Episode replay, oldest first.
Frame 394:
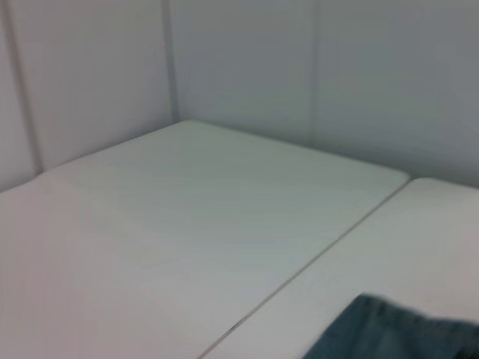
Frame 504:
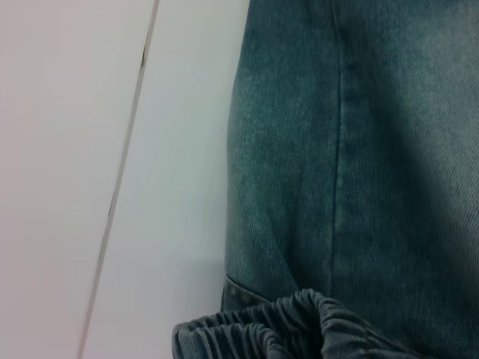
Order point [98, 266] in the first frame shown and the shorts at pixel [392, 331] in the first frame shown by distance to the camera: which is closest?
The shorts at pixel [392, 331] in the first frame shown
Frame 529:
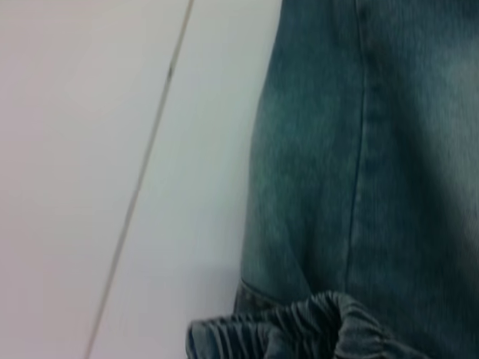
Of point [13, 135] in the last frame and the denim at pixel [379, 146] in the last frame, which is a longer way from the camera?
Point [13, 135] in the last frame
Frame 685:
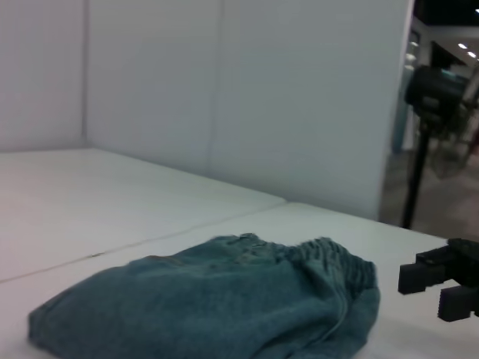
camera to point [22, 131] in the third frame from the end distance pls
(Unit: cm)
Approximately 40.7 cm
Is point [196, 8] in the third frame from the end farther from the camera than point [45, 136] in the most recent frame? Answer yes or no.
No
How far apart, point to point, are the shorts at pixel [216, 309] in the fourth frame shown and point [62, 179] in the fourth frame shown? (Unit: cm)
Approximately 59.2 cm
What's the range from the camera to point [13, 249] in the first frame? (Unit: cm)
Approximately 69.1 cm
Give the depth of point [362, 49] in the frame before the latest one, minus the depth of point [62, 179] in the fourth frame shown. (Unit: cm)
-56.9 cm
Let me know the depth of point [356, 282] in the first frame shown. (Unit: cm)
Approximately 57.8 cm
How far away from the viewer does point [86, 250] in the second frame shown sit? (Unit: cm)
Approximately 34.0 cm
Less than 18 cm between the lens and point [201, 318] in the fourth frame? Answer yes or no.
No
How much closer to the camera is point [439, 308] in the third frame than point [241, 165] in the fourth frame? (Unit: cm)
78.8 cm
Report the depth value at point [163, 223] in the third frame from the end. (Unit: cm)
Approximately 31.3 cm
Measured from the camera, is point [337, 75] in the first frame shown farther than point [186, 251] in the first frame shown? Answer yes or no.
Yes
